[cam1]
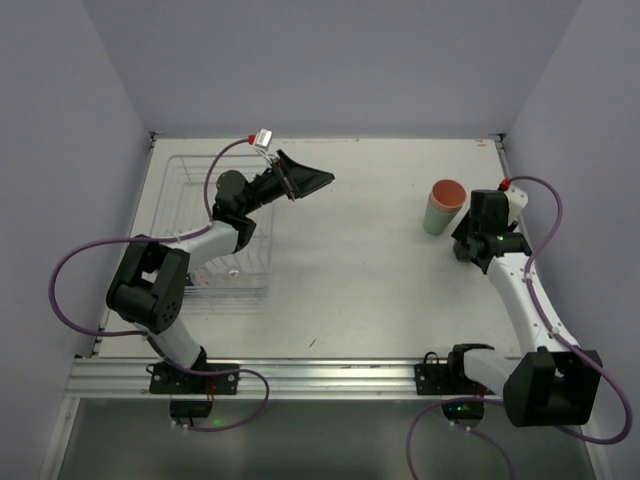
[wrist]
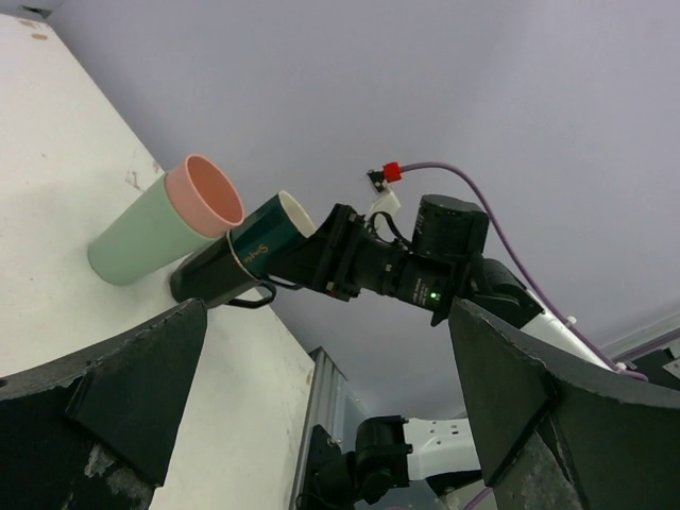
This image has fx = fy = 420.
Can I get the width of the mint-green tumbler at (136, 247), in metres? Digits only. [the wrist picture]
0.075
